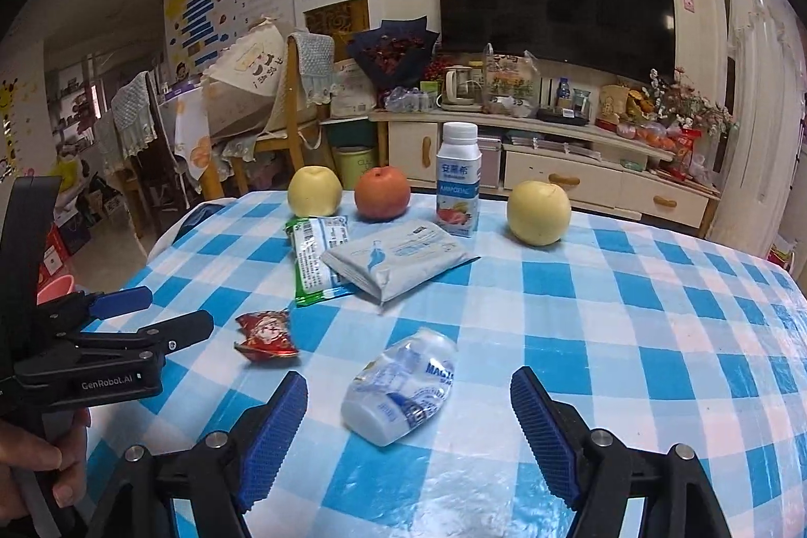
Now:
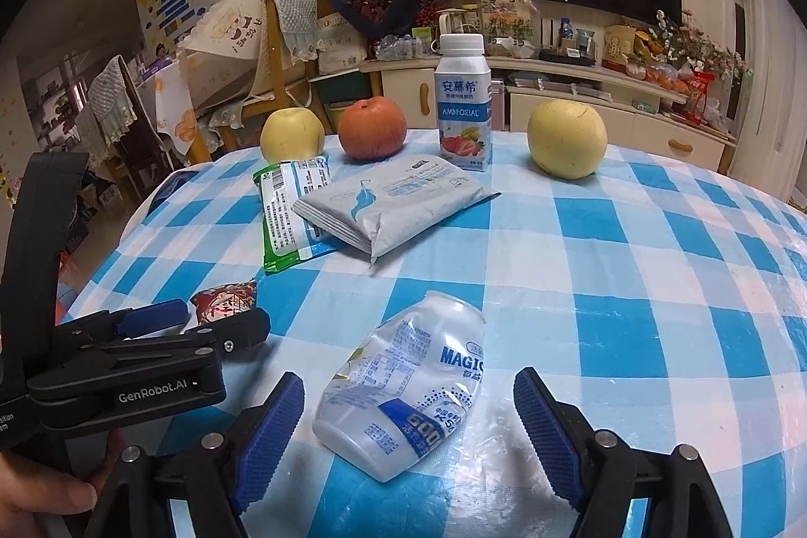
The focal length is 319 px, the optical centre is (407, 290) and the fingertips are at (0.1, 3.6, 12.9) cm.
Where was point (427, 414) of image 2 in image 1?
[416, 402]
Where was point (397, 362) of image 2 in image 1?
[398, 371]
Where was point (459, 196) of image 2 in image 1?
[447, 259]
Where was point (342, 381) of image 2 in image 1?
[361, 381]
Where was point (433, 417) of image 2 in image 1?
[420, 404]
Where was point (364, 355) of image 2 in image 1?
[375, 366]
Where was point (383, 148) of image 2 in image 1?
[390, 211]
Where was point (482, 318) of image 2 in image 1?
[455, 348]
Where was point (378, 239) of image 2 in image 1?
[386, 289]
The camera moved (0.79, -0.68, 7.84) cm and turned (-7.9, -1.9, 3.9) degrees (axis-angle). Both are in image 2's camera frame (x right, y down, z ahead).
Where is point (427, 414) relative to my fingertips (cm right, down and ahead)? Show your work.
In image 1: (416, 402)
Lens distortion: small
Without the rotation = (416, 402) rotated by (7.9, 1.9, -3.9) degrees = (432, 354)
Shift in y = 354 - 414 = -60 px
Pixels from centre = 354 - 290 = 64 px
Depth = (focal length · move down - pixels from centre · move ahead) / shift = (319 · (-0.68) - 64 · 7.84) / (-60) = (-216.92 - 501.76) / (-60) = -718.68 / (-60) = 12.0 cm
Right of the camera ≈ 0.8 cm
Down from the camera ≈ 4.9 cm
From the fingertips = (right, down, depth) - fingertips = (0.8, 4.9, 12.0) - (0.1, 3.6, 12.9) = (0.7, 1.3, -0.9) cm
Between the fingers? maybe
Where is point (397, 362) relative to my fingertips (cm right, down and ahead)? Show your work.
In image 1: (398, 371)
Lens distortion: small
Without the rotation = (398, 371) rotated by (7.9, 1.9, -3.9) degrees = (413, 326)
Shift in y = 326 - 362 = -36 px
Pixels from centre = 326 - 290 = 36 px
Depth = (focal length · move down - pixels from centre · move ahead) / shift = (319 · (-0.68) - 36 · 7.84) / (-36) = (-216.92 - 282.24) / (-36) = -499.16 / (-36) = 13.9 cm
Right of the camera = (x - centre x) · depth / focal length = (397 - 407) · 13.9 / 319 = -0.4 cm
Down from the camera = (y - centre y) · depth / focal length = (362 - 290) · 13.9 / 319 = 3.1 cm
From the fingertips = (right, down, depth) - fingertips = (-0.4, 3.1, 13.9) - (0.1, 3.6, 12.9) = (-0.5, -0.5, 1.0) cm
Between the fingers? maybe
